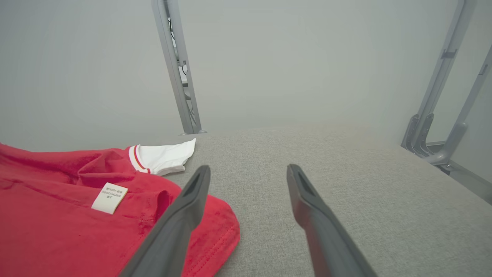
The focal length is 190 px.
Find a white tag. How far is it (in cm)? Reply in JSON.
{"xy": [112, 194], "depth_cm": 20.9}
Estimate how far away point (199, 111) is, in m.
0.739
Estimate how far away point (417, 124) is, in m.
0.814
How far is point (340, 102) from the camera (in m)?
0.756
